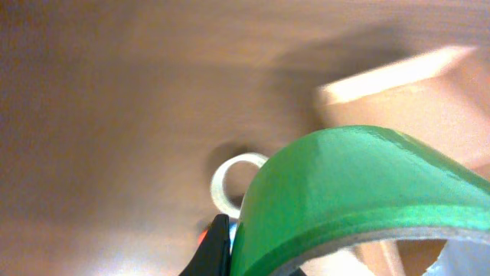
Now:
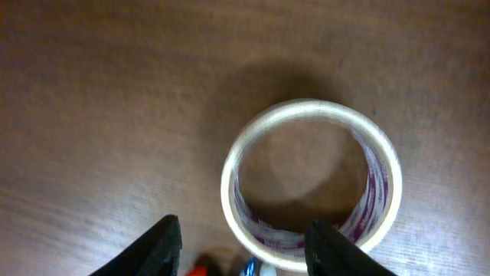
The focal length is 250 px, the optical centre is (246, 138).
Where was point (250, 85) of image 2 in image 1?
[228, 153]
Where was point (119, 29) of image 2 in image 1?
[179, 137]
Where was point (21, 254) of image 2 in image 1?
[128, 238]
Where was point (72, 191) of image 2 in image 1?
[155, 203]
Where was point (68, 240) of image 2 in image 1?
[151, 227]
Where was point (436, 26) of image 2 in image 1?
[288, 129]
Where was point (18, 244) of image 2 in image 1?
[127, 232]
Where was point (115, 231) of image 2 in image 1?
[174, 220]
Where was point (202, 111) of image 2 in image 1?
[211, 164]
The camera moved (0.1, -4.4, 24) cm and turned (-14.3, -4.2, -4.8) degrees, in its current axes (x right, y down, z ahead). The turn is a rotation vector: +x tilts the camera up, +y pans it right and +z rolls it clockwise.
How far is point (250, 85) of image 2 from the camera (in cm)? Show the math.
Same point in image 1: (228, 153)
Lens distortion: small
Without the rotation = (228, 153) rotated by (14.3, 4.2, 4.8) degrees = (248, 89)
Shift in y = 89 − 85 = 4 px, too small to triangulate
Estimated depth ≈ 13.9 cm
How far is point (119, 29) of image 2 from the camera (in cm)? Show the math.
Same point in image 1: (179, 137)
Lens distortion: small
Without the rotation = (179, 137) rotated by (14.3, 4.2, 4.8) degrees = (199, 69)
Shift in x = 199 − 119 = 80 px
Pixels from centre = 199 − 246 = -47 px
Depth = (focal length × move right − pixels from centre × move ahead) / shift = (250 × 0.1 − (-47) × 24) / 80 = (25 − (-1128)) / 80 = 1153 / 80 = 14.4 cm
